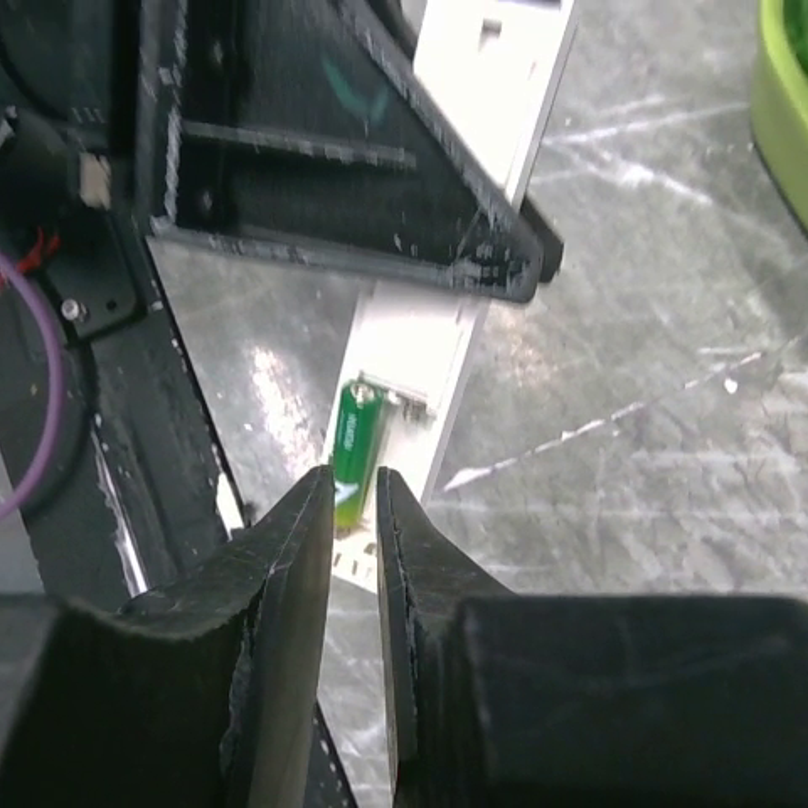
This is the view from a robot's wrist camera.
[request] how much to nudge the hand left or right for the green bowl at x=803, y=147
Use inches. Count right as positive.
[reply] +7.3
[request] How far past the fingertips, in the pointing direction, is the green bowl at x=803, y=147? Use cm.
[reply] 18.1
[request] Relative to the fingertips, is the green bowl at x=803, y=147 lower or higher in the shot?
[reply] higher
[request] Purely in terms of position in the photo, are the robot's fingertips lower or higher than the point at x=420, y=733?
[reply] higher
